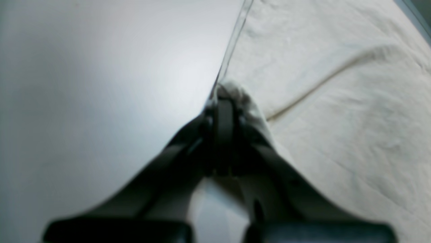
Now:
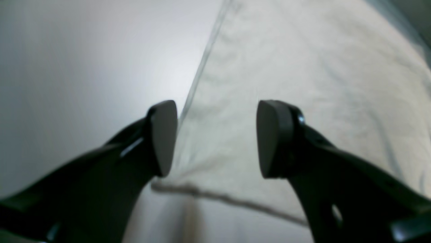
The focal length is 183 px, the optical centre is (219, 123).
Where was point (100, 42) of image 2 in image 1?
[95, 41]
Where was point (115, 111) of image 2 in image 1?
[107, 133]
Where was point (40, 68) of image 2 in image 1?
[14, 72]
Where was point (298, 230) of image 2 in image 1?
out of view
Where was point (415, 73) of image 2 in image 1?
out of view
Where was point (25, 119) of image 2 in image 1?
out of view
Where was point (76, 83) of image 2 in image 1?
[59, 93]
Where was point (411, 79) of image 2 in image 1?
out of view
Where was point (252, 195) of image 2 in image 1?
out of view
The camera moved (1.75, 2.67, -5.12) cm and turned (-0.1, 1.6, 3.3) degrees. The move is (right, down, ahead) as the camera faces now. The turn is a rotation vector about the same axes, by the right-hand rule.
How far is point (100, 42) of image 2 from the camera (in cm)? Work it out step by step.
Same point in image 1: (95, 41)
Lens distortion: small
Without the rotation = (95, 41) rotated by (0.1, -1.6, -3.3) degrees = (83, 47)
Disparity in x = 83 - 100 = -17 px
Pixels from centre = 83 - 219 = -136 px
Depth = (focal length · move right - pixels from centre · move ahead) / disparity = (183 · 1.75 - (-136) · (-5.12)) / (-17) = (320.25 - 696.32) / (-17) = -376.07 / (-17) = 22.1 cm
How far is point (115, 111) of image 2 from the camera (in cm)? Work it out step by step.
Same point in image 1: (107, 133)
Lens distortion: small
Without the rotation = (107, 133) rotated by (0.1, -1.6, -3.3) degrees = (101, 140)
Disparity in y = 140 - 111 = 29 px
Pixels from centre = 140 - 123 = 17 px
Depth = (focal length · move down - pixels from centre · move ahead) / disparity = (183 · 2.67 - 17 · (-5.12)) / 29 = (488.61 - (-87.04)) / 29 = 575.65 / 29 = 19.8 cm
